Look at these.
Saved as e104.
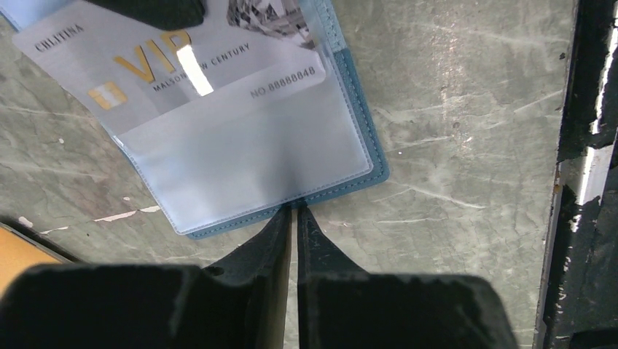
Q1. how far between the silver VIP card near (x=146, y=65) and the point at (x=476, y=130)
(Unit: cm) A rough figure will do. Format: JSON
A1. {"value_cm": 13}

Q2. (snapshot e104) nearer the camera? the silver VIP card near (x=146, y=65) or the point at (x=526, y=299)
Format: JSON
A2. {"value": "silver VIP card near (x=146, y=65)"}

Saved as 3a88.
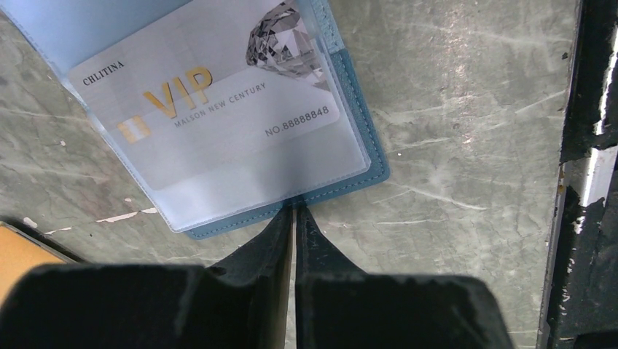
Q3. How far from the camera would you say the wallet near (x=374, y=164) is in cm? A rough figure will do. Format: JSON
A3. {"value_cm": 13}

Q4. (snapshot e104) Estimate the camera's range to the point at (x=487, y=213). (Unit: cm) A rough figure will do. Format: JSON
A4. {"value_cm": 15}

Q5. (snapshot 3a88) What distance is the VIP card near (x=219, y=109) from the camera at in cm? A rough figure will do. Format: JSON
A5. {"value_cm": 11}

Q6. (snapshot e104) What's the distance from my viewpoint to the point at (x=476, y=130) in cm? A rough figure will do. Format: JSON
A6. {"value_cm": 13}

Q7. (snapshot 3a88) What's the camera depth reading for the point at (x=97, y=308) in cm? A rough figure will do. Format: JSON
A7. {"value_cm": 3}

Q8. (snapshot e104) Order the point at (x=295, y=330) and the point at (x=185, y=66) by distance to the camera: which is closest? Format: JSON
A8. {"value": "point at (x=185, y=66)"}

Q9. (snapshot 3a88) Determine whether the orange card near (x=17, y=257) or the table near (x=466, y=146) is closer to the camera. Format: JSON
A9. {"value": "table"}

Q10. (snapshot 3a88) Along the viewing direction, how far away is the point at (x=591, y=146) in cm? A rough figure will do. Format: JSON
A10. {"value_cm": 13}

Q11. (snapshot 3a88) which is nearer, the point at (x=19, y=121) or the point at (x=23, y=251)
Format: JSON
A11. {"value": "point at (x=19, y=121)"}

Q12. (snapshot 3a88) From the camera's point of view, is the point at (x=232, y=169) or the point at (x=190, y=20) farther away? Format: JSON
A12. {"value": "point at (x=232, y=169)"}

